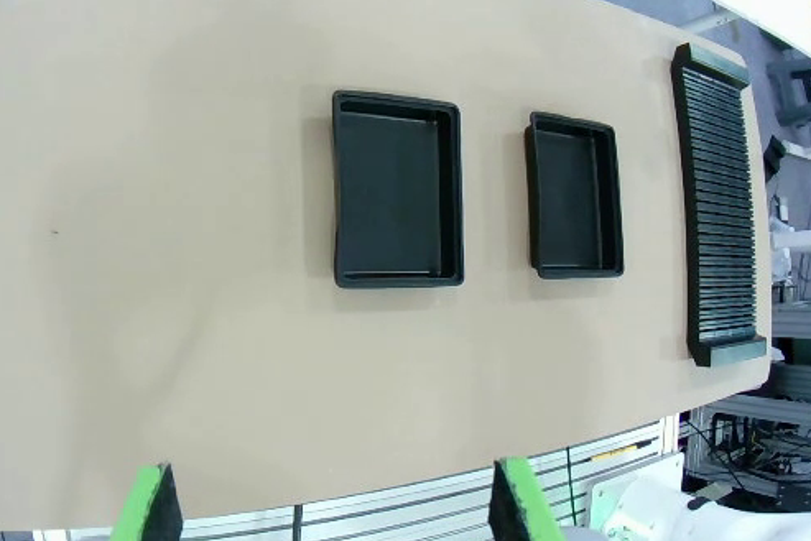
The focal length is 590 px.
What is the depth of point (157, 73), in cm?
51.1
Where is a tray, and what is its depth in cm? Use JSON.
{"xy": [397, 157], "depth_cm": 59.5}
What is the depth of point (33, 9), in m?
0.465
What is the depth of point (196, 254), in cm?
52.8
